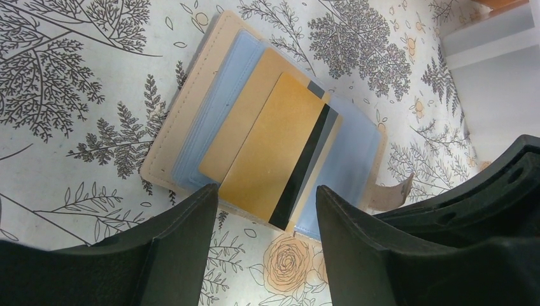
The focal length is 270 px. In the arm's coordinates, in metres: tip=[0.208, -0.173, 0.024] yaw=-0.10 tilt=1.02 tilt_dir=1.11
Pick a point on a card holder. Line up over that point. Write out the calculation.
Card holder: at (248, 47)
Where the gripper would land: (258, 189)
Gap right in the picture ≈ -0.005 m
Gap up in the picture ≈ 0.084 m
Picture right, in the arm's axes = (cos(yaw), sin(yaw)) = (cos(-0.10), sin(-0.10)) = (0.995, -0.100)
Picture up, in the arm's axes = (-sin(yaw), cos(yaw)) = (0.100, 0.995)
Move = gap right × picture right + gap up × picture up = -0.005 × (0.995, -0.100) + 0.084 × (0.100, 0.995) = (0.003, 0.084) m
Goal = tip + move = (0.208, -0.173) + (0.003, 0.084) = (0.211, -0.089) m
Length of the move = √(0.003² + 0.084²) = 0.084 m
Lined up already (within 0.02 m)? 0.084 ≥ 0.02, so no
